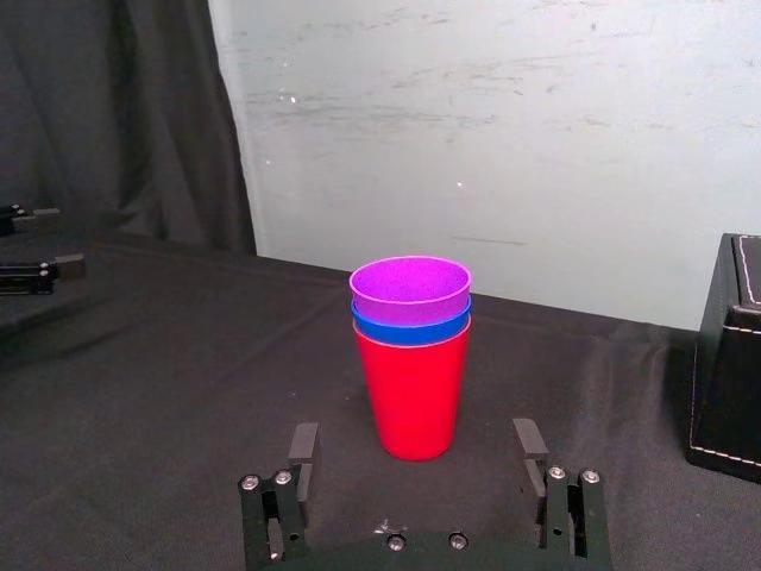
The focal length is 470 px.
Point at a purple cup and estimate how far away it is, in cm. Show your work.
Pixel: (408, 290)
Opposite edges: (352, 290), (469, 290)
Apparent span = 469 − 352 = 117 px
Physical span ≈ 6.2 cm
Distance from the camera = focal length × physical span / apparent span = 470 × 6.2 / 117 = 24.9 cm
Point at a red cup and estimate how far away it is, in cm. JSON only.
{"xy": [413, 381], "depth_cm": 23.6}
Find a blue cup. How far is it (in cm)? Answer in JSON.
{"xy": [378, 332], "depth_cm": 22.9}
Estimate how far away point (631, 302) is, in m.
0.673
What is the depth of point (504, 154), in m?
0.687
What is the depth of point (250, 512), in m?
0.144
